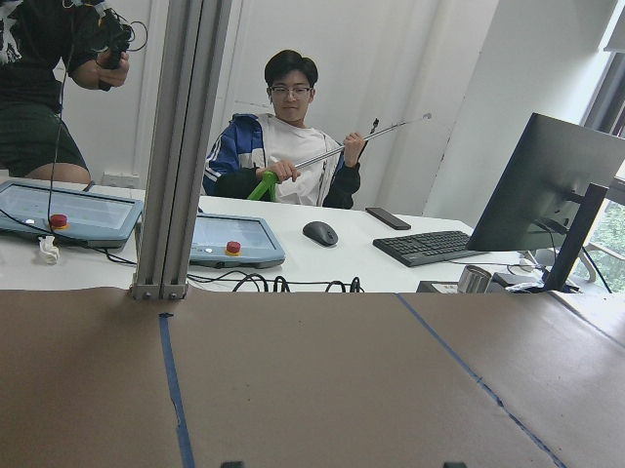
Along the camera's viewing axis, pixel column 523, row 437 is 589mm out.
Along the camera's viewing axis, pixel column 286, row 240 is 1194mm out.
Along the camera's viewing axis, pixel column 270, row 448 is 467mm out.
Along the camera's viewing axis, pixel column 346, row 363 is 629mm out.
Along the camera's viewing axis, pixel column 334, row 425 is 519mm out.
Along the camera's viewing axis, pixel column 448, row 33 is 2142mm out.
